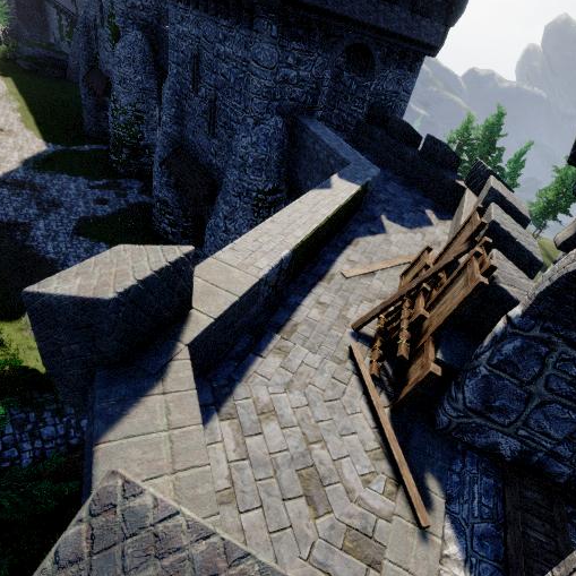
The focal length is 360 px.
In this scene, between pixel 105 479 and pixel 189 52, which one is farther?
pixel 189 52

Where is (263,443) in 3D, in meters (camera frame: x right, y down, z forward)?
(-0.32, 2.08, 4.76)

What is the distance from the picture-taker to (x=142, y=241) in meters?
25.0

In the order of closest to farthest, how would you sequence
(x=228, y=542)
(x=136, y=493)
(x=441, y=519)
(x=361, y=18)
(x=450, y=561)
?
1. (x=228, y=542)
2. (x=136, y=493)
3. (x=450, y=561)
4. (x=441, y=519)
5. (x=361, y=18)

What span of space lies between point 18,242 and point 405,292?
78.0 ft

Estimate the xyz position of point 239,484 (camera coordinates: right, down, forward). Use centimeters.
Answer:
(-58, 237, 427)

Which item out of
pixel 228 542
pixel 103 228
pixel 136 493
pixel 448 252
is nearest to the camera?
pixel 228 542

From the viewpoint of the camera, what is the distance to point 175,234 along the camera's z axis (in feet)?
83.9

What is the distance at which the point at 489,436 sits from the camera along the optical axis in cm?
505

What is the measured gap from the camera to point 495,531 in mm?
4388

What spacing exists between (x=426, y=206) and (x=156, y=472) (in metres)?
13.3

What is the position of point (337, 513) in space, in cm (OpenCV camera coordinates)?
(60, 271, 419)

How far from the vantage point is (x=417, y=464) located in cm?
487

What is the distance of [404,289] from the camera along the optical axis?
699cm

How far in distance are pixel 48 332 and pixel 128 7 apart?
106ft

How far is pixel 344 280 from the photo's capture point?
8.43 meters

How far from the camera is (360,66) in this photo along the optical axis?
60.7 ft

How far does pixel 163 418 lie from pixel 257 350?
254cm

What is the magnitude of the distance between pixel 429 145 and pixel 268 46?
7.46 metres

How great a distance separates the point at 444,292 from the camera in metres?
6.29

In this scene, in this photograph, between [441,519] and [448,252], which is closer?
[441,519]

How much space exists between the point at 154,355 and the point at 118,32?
107 ft

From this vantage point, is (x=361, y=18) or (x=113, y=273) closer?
(x=113, y=273)
